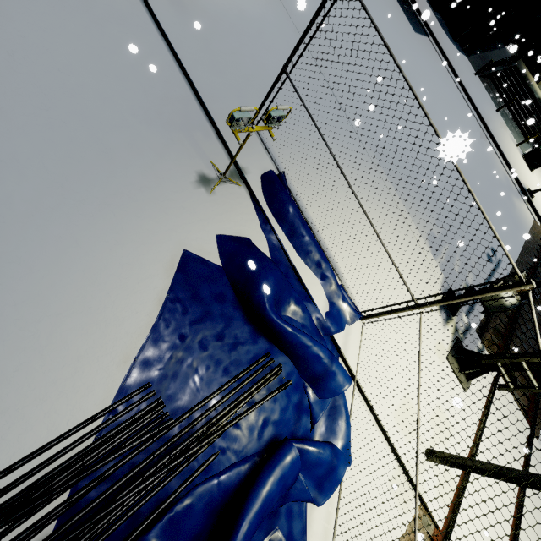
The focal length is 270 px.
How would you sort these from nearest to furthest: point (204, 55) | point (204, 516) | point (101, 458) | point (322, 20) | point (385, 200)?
point (101, 458), point (204, 516), point (322, 20), point (204, 55), point (385, 200)

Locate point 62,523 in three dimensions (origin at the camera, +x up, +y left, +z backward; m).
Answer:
(-2.75, 2.25, -2.94)

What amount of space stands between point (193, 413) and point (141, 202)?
137 inches

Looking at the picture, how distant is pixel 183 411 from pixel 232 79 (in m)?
7.09

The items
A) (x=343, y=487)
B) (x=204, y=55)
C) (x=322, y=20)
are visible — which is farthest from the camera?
(x=204, y=55)

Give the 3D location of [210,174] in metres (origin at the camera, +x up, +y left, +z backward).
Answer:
(1.95, 1.21, -5.48)

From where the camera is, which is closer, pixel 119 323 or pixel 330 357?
pixel 119 323

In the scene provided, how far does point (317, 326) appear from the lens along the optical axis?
5613 mm

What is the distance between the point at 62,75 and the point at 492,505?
1280 centimetres

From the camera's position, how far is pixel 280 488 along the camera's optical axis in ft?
12.6

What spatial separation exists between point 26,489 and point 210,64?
7.94m

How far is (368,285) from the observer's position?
22.1 feet

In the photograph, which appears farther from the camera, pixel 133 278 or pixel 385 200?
pixel 385 200

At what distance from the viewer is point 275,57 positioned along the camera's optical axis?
7.72 m

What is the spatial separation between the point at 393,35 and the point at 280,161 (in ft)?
47.3

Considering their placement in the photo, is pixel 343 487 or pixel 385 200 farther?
pixel 385 200

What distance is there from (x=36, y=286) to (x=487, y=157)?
22009mm

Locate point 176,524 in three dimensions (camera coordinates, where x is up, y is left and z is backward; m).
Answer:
(-3.15, 1.17, -3.36)

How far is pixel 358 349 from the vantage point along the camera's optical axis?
19.3 feet

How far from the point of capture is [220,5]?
7.14m

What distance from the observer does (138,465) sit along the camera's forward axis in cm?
340

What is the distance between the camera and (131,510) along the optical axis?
3.23 metres

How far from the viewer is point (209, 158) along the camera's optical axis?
220 inches
